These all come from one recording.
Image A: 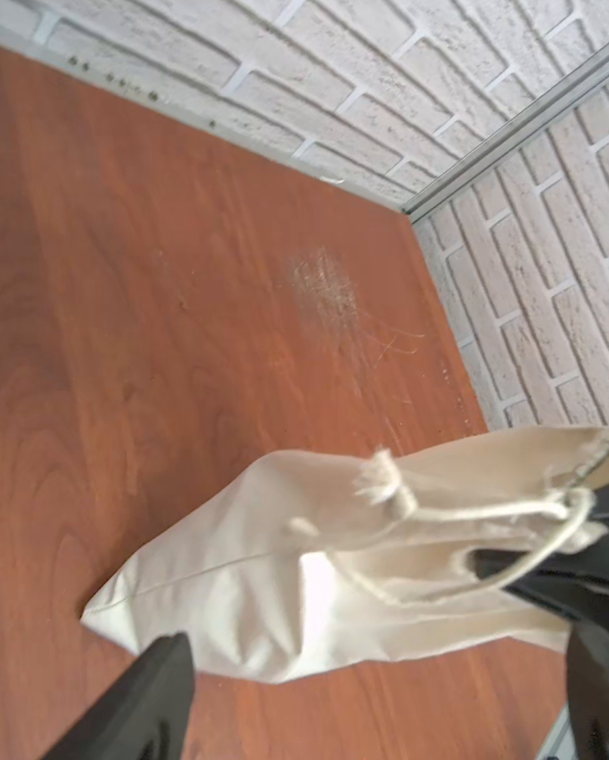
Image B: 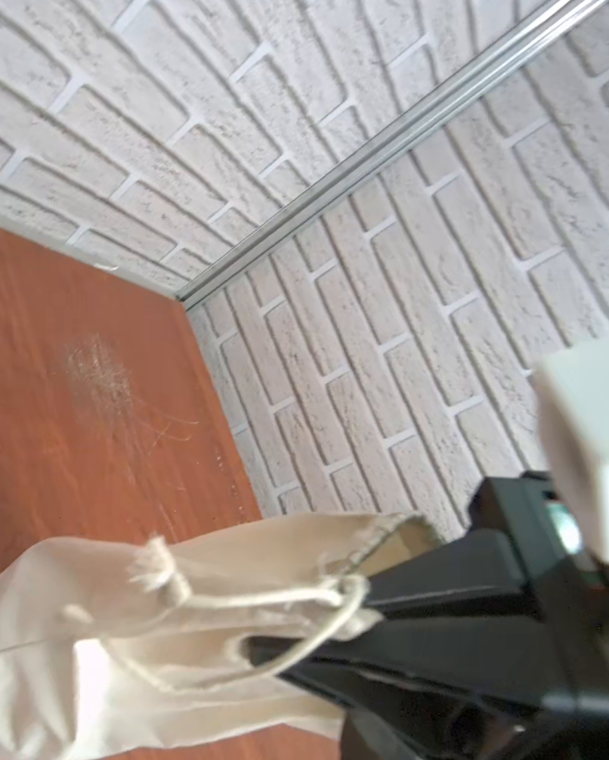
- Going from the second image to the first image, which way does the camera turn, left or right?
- left
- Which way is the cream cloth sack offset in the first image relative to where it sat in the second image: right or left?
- right
